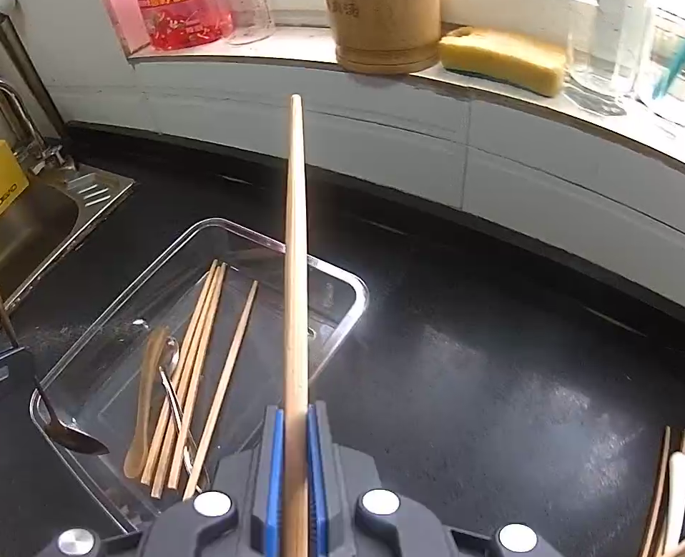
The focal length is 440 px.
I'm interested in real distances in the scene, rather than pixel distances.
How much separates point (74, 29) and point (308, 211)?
1.524 feet

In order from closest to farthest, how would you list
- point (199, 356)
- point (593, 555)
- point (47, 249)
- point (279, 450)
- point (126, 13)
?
point (279, 450)
point (593, 555)
point (199, 356)
point (126, 13)
point (47, 249)

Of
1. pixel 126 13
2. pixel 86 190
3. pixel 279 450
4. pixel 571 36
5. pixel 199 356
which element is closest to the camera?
pixel 279 450

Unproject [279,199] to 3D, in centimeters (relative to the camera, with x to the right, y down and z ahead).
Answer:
(-7.4, -9.4, 51.5)

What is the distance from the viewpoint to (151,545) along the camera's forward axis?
0.06 m

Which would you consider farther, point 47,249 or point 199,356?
point 47,249

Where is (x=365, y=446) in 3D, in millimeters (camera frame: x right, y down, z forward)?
(19, 128, 319)

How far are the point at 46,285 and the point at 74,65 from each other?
1.247ft

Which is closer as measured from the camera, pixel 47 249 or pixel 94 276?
pixel 94 276

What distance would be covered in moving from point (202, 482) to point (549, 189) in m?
0.37

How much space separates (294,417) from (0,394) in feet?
0.46

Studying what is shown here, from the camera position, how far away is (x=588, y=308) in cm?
37.7

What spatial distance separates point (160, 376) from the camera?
0.36 metres

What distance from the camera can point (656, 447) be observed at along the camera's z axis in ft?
0.93

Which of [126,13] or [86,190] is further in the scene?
[86,190]

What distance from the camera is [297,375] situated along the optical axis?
0.13m

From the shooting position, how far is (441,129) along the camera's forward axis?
0.36 m

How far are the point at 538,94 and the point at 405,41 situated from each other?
112 mm

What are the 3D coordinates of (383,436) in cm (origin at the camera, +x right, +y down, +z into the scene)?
(3.3, 12.1, 32.3)

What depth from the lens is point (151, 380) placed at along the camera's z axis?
0.35m

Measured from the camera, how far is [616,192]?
302mm

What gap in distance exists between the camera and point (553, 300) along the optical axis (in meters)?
0.39

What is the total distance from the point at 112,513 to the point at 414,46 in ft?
1.40
